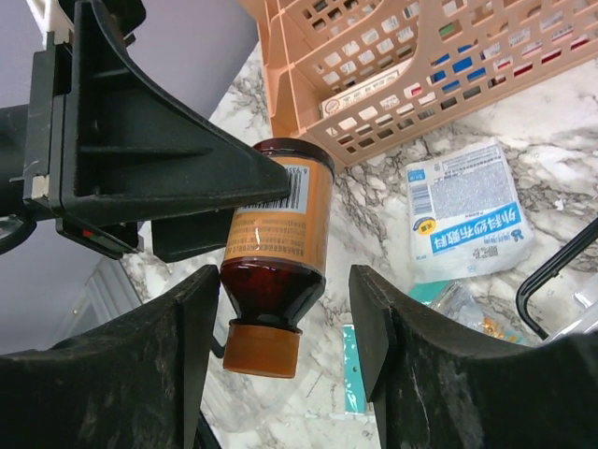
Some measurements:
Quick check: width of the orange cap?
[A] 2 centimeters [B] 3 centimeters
A
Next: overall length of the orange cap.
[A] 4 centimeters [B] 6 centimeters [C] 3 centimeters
C
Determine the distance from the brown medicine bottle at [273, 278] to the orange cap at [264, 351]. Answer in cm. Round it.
3 centimeters
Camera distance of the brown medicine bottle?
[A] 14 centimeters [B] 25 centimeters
A
